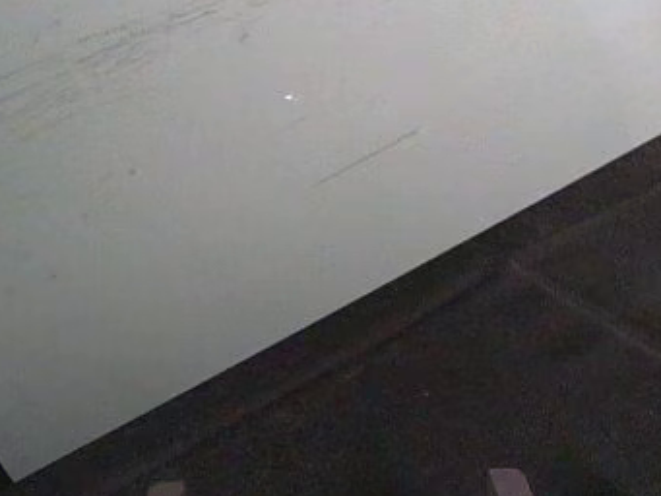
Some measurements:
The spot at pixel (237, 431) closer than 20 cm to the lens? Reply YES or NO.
NO
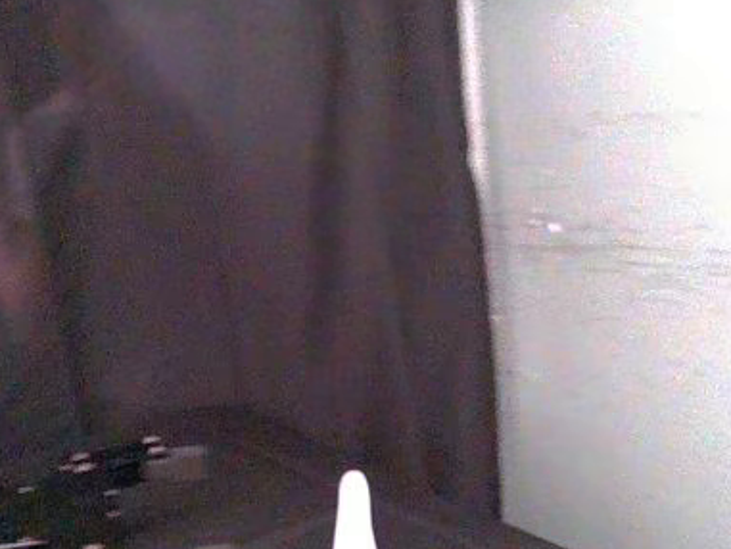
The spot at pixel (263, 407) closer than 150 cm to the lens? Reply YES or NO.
YES
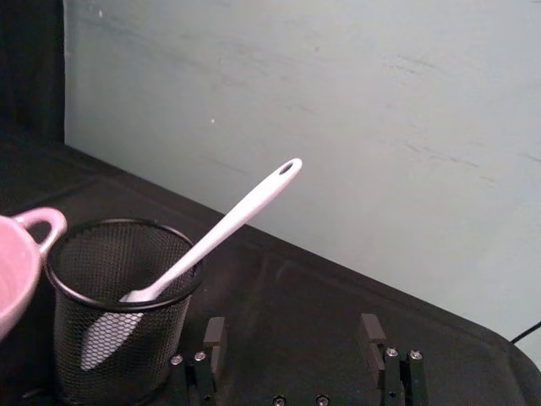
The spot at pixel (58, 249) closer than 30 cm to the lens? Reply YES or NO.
YES
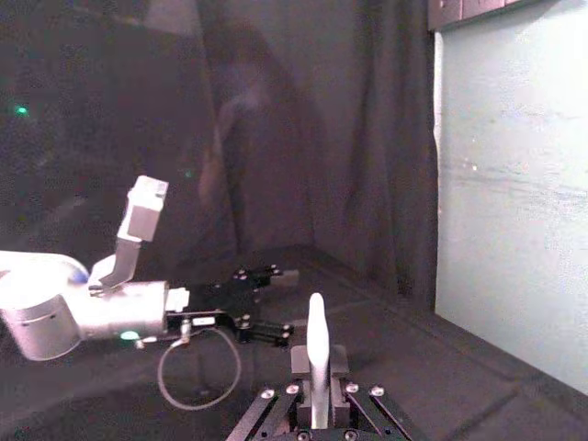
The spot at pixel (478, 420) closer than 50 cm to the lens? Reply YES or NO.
YES
